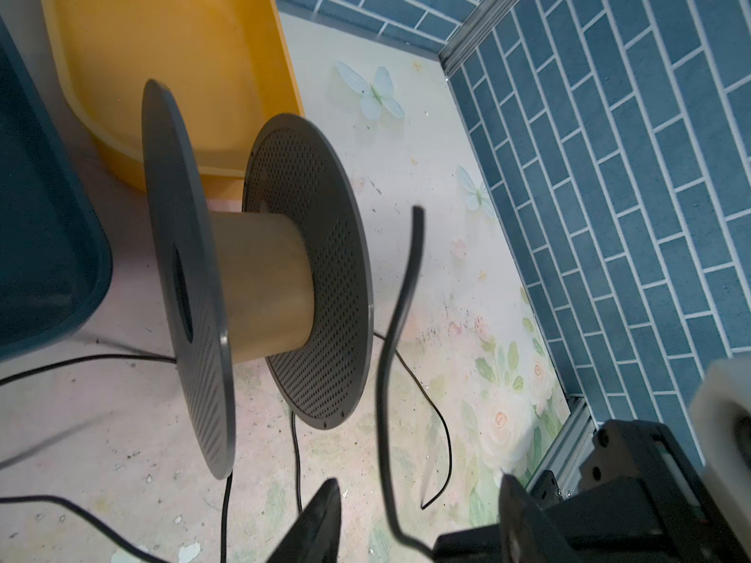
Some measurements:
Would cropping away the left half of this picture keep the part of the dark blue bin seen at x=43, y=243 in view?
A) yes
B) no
B

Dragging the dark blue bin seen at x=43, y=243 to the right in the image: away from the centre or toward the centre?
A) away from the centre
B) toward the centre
B

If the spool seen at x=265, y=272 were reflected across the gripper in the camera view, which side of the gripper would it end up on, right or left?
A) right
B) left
A

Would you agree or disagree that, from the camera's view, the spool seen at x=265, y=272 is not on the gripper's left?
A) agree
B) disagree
B

